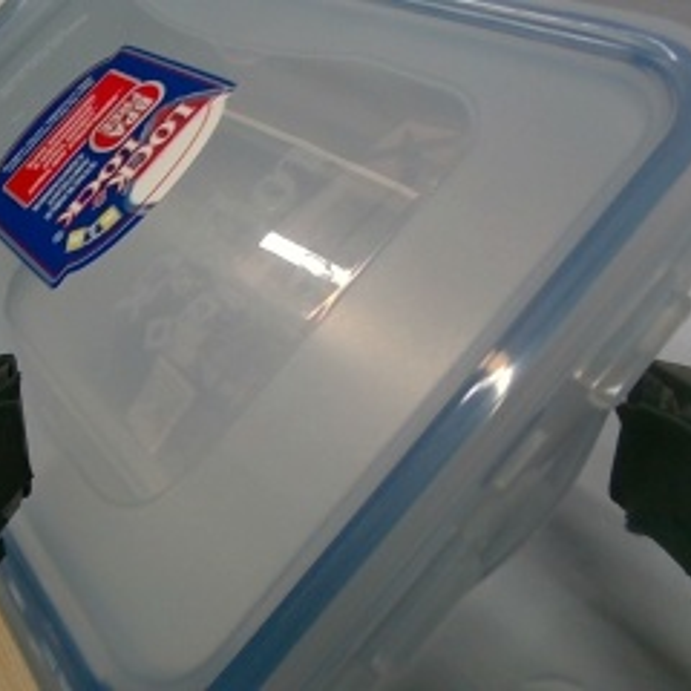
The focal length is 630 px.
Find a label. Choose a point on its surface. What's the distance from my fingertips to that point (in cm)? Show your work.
Where the fingertips would meet: at (313, 381), depth ≈ 11.2 cm
Label: at (105, 151), depth ≈ 12.9 cm
Ahead = object depth − fingertip depth = 12.9 − 11.2 = 1.7 cm
Right of the fingertips ≈ -4.2 cm
Down from the fingertips ≈ -4.7 cm
Straight-line distance = √(ahead² + right² + down²) = √(1.7² + (-4.2)² + (-4.7)²) = 6.5 cm
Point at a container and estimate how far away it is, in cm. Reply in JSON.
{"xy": [228, 188], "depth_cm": 11.0}
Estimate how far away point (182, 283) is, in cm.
10.5
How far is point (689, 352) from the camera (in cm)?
13.0
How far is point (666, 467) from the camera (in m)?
0.076
